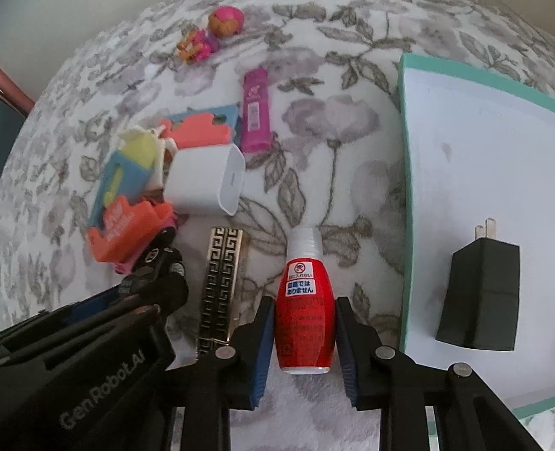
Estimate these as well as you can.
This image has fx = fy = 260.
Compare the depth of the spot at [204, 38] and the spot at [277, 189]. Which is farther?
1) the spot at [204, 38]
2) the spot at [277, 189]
1
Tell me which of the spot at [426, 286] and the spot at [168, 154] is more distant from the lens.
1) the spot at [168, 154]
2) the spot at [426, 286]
1
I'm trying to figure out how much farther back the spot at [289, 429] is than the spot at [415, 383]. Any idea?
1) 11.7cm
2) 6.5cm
2
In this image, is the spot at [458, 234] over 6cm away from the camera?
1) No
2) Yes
2
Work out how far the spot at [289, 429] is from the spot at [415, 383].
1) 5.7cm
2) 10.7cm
2
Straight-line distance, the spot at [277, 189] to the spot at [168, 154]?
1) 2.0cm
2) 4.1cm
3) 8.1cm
3
